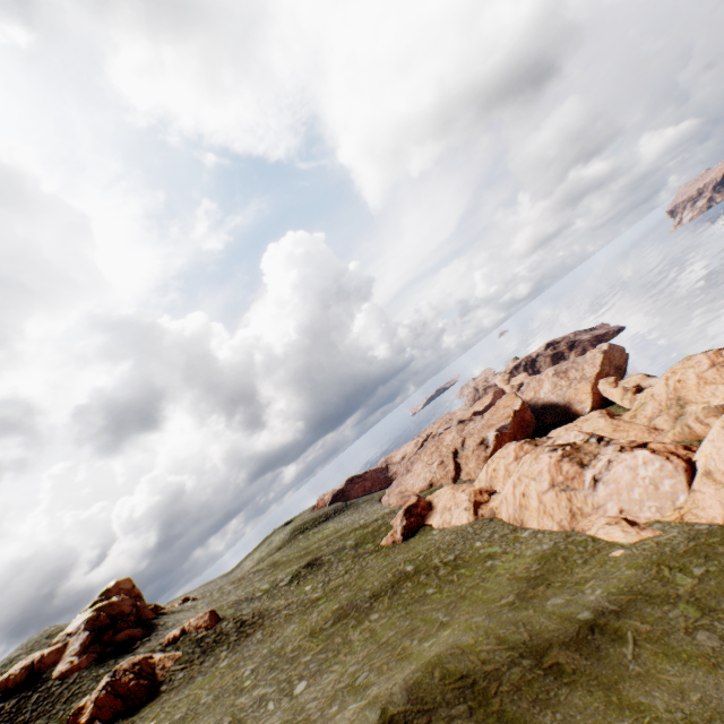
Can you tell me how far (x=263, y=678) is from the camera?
2684 centimetres

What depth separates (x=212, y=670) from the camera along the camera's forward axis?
31.6 m

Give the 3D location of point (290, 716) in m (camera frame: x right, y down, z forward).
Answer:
(-3.75, 18.49, 18.88)

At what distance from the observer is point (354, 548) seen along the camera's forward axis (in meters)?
53.1

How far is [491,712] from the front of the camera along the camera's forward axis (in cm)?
1357

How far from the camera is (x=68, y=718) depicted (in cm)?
2922

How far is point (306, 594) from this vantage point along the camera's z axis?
41.0m

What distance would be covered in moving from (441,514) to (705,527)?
101 feet

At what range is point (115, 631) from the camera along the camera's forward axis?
3881 cm

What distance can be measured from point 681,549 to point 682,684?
11.0 m

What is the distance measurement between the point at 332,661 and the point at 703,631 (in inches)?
851

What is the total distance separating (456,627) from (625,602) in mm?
8867

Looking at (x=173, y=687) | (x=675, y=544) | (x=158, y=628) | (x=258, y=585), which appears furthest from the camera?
(x=258, y=585)

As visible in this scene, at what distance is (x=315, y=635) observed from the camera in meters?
30.4

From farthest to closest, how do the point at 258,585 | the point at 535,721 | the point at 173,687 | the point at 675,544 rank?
the point at 258,585
the point at 173,687
the point at 675,544
the point at 535,721

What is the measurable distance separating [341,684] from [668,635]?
53.7ft

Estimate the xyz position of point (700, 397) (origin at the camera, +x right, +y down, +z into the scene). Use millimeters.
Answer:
(39631, 4168, 42344)

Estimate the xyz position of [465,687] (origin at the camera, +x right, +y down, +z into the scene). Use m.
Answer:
(4.27, 13.41, 14.92)

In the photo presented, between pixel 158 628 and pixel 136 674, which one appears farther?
pixel 158 628

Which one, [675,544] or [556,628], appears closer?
[556,628]

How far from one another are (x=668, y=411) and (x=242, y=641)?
179 ft

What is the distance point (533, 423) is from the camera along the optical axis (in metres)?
79.8

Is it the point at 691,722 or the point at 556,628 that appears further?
the point at 556,628
